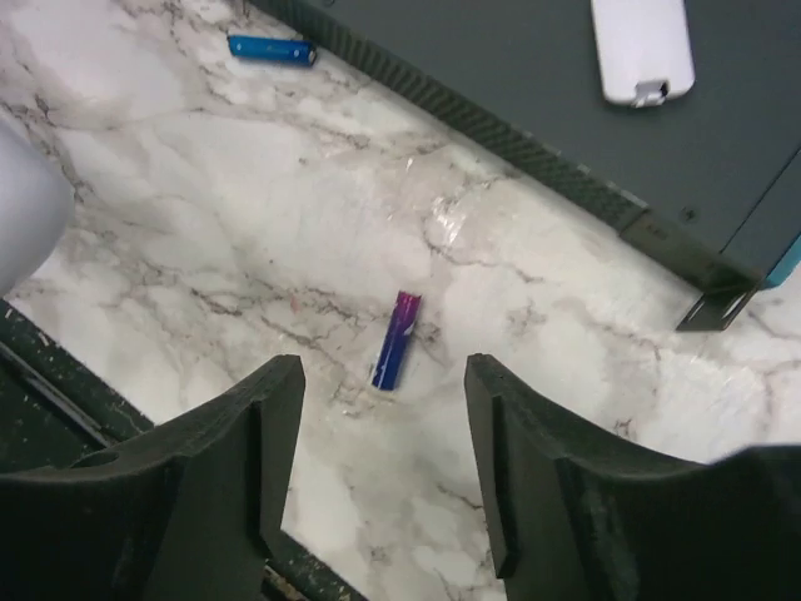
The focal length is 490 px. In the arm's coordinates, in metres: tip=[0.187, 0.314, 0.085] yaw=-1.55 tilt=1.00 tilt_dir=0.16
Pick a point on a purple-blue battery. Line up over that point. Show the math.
Purple-blue battery: pixel (407, 303)
Spot straight below the gripper: (425, 365)
Offset right in the image ≈ -0.005 m
Offset up in the image ≈ 0.026 m
Image right, in the arm's axes = (cos(yaw), sin(yaw)) = (cos(-1.55), sin(-1.55)) = (0.021, -1.000)
Image up, in the arm's axes = (-sin(yaw), cos(yaw)) = (1.000, 0.021)
Move = offset right × image right + offset up × image up = -0.005 × (0.021, -1.000) + 0.026 × (1.000, 0.021) = (0.026, 0.006) m
Goal = tip + move = (0.187, 0.314) + (0.026, 0.006) = (0.213, 0.320) m
Length of the move = √(0.026² + 0.006²) = 0.027 m
Lined up already (within 0.02 m)? 0.027 ≥ 0.02, so no
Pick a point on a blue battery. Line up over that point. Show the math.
Blue battery: pixel (245, 46)
Spot straight below the gripper: (425, 365)
Offset right in the image ≈ -0.082 m
Offset up in the image ≈ 0.153 m
Image right, in the arm's axes = (cos(yaw), sin(yaw)) = (cos(-1.55), sin(-1.55)) = (0.021, -1.000)
Image up, in the arm's axes = (-sin(yaw), cos(yaw)) = (1.000, 0.021)
Move = offset right × image right + offset up × image up = -0.082 × (0.021, -1.000) + 0.153 × (1.000, 0.021) = (0.151, 0.085) m
Goal = tip + move = (0.187, 0.314) + (0.151, 0.085) = (0.338, 0.399) m
Length of the move = √(0.151² + 0.085²) = 0.173 m
Lined up already (within 0.02 m)? 0.173 ≥ 0.02, so no
